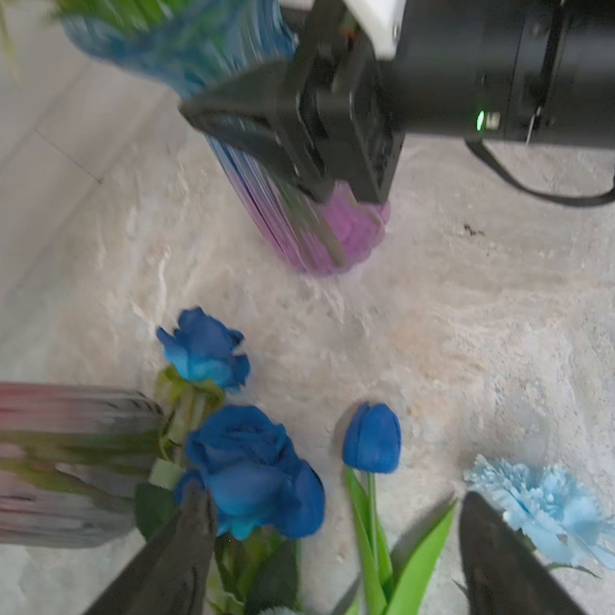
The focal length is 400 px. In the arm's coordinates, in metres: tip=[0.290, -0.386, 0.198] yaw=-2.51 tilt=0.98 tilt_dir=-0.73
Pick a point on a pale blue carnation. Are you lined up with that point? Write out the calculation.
Pale blue carnation: pixel (550, 505)
Spot straight below the gripper: (427, 495)
Gap right in the image ≈ 0.064 m
Gap up in the image ≈ -0.004 m
Image right, in the arm's axes = (cos(yaw), sin(yaw)) = (cos(-2.51), sin(-2.51)) = (-0.807, -0.590)
Image up, in the arm's axes = (-sin(yaw), cos(yaw)) = (0.590, -0.807)
Move = gap right × image right + gap up × image up = 0.064 × (-0.807, -0.590) + (-0.004) × (0.590, -0.807) = (-0.054, -0.035) m
Goal = tip + move = (0.290, -0.386) + (-0.054, -0.035) = (0.236, -0.421) m
Length of the move = √((-0.054)² + (-0.035)²) = 0.064 m
Lined up (within 0.02 m)? 0.064 ≥ 0.02, so no
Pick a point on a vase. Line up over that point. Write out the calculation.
Vase: pixel (15, 463)
Spot straight below the gripper: (427, 495)
Gap right in the image ≈ -0.214 m
Gap up in the image ≈ 0.015 m
Image right, in the arm's axes = (cos(yaw), sin(yaw)) = (cos(-2.51), sin(-2.51)) = (-0.807, -0.590)
Image up, in the arm's axes = (-sin(yaw), cos(yaw)) = (0.590, -0.807)
Move = gap right × image right + gap up × image up = -0.214 × (-0.807, -0.590) + 0.015 × (0.590, -0.807) = (0.182, 0.114) m
Goal = tip + move = (0.290, -0.386) + (0.182, 0.114) = (0.472, -0.272) m
Length of the move = √(0.182² + 0.114²) = 0.215 m
Lined up to begin with (within 0.02 m)? 0.215 ≥ 0.02, so no
